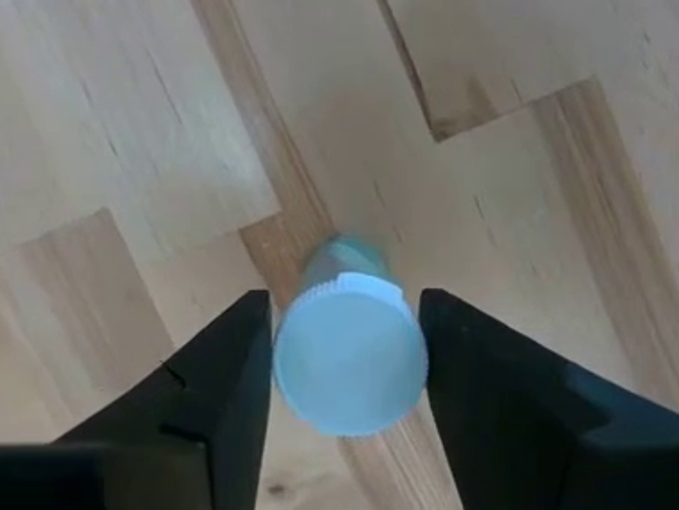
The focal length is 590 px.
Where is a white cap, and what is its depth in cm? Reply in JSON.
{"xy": [352, 343], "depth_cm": 9.9}
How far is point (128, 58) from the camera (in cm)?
15.5
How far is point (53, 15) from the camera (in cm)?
15.5
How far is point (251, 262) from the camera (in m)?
0.161
